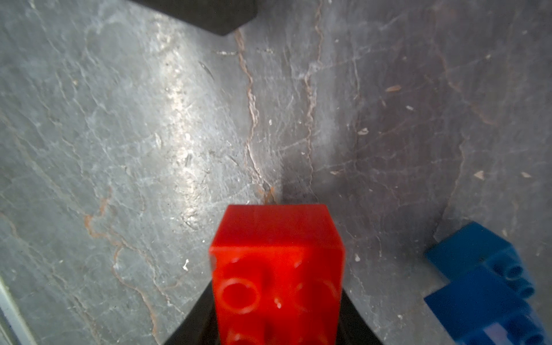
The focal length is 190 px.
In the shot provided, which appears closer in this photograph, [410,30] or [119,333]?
[410,30]

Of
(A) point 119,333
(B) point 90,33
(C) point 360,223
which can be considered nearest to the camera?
(B) point 90,33

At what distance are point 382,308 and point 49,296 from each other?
0.706 ft

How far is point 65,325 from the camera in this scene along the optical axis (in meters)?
0.13

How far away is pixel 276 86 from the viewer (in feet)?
0.29

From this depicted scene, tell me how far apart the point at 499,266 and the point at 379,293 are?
0.196ft

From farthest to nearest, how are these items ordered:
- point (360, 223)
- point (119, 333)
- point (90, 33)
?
point (119, 333) > point (360, 223) > point (90, 33)

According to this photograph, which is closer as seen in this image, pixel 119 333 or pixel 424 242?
pixel 424 242

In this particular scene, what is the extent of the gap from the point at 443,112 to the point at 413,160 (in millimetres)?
24

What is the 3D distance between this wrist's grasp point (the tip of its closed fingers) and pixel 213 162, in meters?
0.06

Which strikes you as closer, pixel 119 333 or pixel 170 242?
pixel 170 242

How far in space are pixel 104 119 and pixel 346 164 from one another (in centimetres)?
11.9

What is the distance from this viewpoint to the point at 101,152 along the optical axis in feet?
0.32

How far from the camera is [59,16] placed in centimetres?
7.9

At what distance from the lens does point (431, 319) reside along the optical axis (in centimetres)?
13.1

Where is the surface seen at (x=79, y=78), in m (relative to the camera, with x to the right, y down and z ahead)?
(-0.086, -0.037, 0.086)

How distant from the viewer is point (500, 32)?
0.08 m

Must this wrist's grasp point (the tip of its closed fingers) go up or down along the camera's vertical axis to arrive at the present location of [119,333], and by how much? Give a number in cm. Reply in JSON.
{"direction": "down", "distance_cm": 5.6}

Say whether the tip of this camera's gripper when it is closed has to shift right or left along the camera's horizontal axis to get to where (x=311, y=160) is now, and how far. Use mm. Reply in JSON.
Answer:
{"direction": "right", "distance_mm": 19}

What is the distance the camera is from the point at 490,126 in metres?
0.09

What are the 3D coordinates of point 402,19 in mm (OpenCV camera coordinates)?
(54, -57, 80)

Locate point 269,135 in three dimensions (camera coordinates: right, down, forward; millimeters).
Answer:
(-1, -15, 94)

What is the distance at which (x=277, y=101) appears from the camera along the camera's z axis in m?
0.09

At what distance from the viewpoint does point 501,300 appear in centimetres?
8.1

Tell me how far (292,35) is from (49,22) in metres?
0.10

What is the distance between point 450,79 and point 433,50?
15 millimetres

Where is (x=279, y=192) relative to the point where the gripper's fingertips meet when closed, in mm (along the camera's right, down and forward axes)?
(3, -39, 7)
